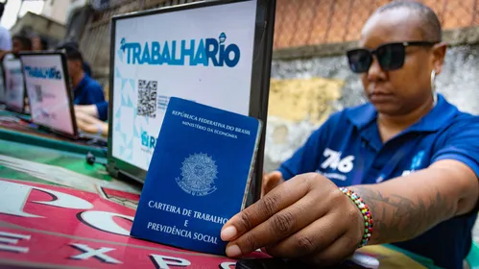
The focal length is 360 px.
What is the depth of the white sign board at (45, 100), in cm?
148.7
